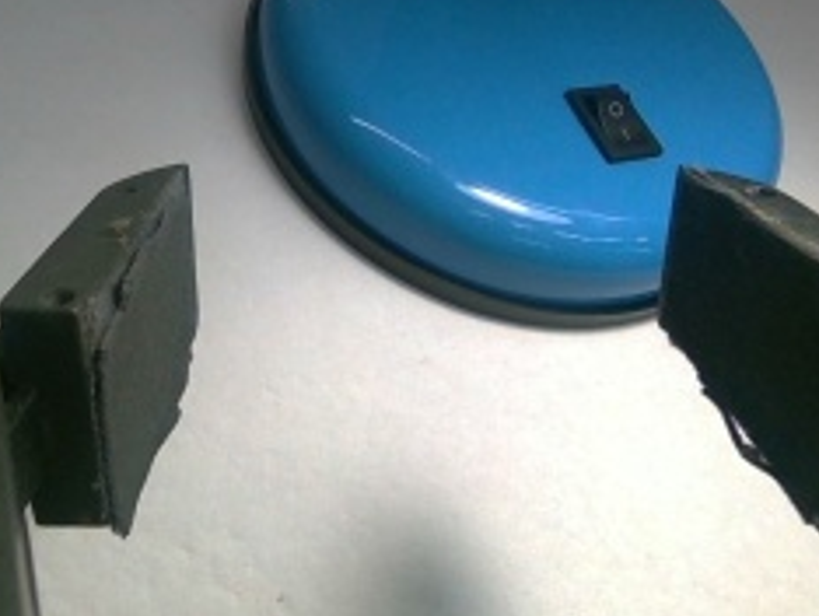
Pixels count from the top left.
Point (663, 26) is 0.03 m above the table.
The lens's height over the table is 0.14 m.
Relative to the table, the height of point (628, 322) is 0.00 m.
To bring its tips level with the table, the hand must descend 0.05 m.
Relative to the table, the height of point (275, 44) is 0.02 m.
